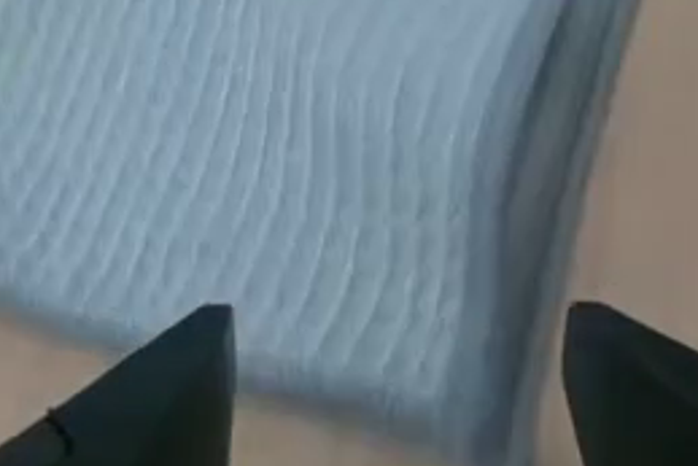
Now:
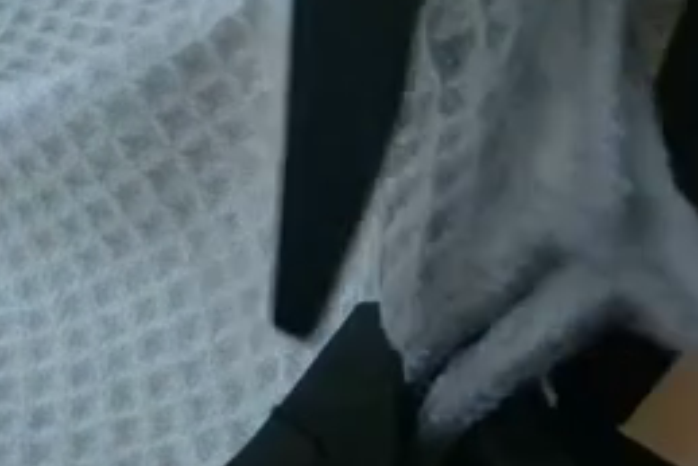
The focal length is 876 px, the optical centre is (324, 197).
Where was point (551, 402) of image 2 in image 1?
on the gripper
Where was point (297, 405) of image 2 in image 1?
on the gripper
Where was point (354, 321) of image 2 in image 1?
on the gripper
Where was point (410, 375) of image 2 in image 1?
on the gripper
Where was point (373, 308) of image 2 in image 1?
on the gripper
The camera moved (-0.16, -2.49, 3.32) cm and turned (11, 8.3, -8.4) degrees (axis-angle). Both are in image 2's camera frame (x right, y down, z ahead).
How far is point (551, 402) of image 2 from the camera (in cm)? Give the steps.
In image 1: it moves with the camera, so can't triangulate
Depth by eye ~ 7.8 cm
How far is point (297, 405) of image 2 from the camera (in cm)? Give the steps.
In image 1: it moves with the camera, so can't triangulate
Depth by eye ~ 7.7 cm
